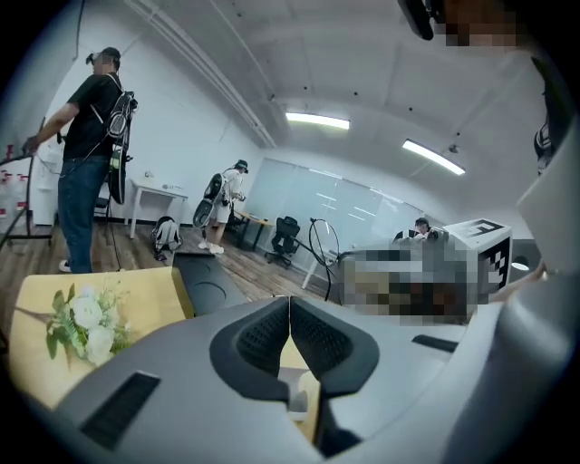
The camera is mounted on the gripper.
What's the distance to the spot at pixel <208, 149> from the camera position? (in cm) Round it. The spot at pixel <208, 149> sits about 249 cm away.
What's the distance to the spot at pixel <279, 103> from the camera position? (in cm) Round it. The spot at pixel <279, 103> sits about 235 cm away.
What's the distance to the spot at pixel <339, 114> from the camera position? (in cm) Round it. The spot at pixel <339, 114> sits about 246 cm away.
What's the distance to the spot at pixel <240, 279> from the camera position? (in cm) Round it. The spot at pixel <240, 279> sits about 188 cm away.
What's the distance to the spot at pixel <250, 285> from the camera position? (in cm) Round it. The spot at pixel <250, 285> sits about 186 cm away.
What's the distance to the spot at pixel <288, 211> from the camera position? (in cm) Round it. The spot at pixel <288, 211> sits about 358 cm away.
